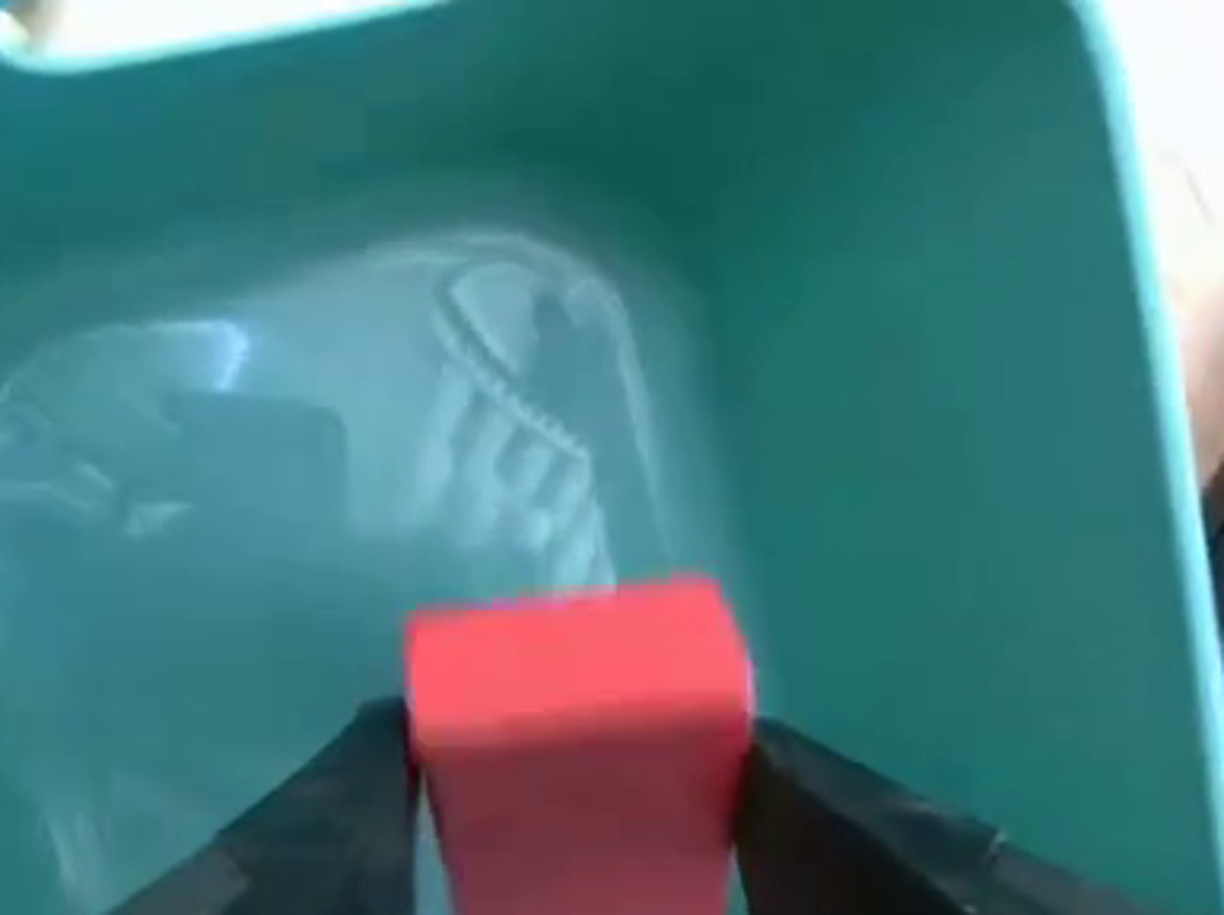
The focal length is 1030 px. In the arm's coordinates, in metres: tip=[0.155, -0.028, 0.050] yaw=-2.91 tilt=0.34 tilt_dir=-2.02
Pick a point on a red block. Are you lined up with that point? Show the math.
Red block: pixel (567, 748)
Spot straight below the gripper: (580, 752)
Offset right in the image ≈ -0.006 m
Offset up in the image ≈ 0.005 m
Image right, in the arm's axes = (cos(yaw), sin(yaw)) = (cos(-2.91), sin(-2.91)) = (-0.973, -0.230)
Image up, in the arm's axes = (-sin(yaw), cos(yaw)) = (0.230, -0.973)
Move = offset right * image right + offset up * image up = -0.006 * (-0.973, -0.230) + 0.005 * (0.230, -0.973) = (0.007, -0.003) m
Goal = tip + move = (0.155, -0.028) + (0.007, -0.003) = (0.162, -0.031) m
Distance to move = sqrt(0.007^2 + (-0.003)^2) = 0.008 m
Lined up (within 0.02 m)? 0.008 < 0.02, so yes
